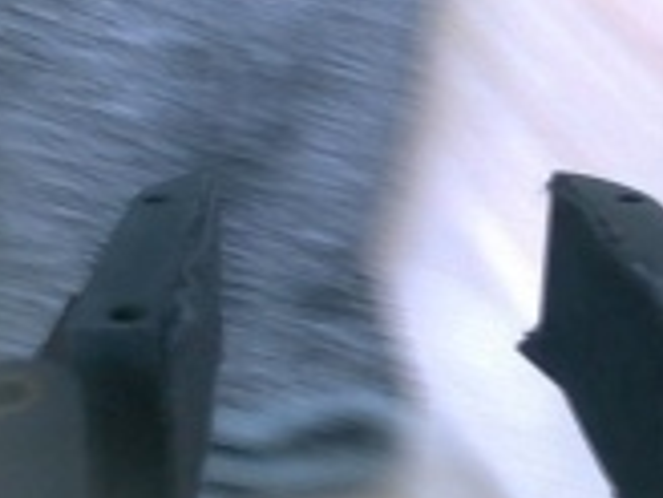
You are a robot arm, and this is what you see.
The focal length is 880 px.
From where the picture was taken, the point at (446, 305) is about 16.5 cm away.
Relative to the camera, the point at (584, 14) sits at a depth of 19.3 cm.
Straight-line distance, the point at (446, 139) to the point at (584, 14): 4.6 cm.
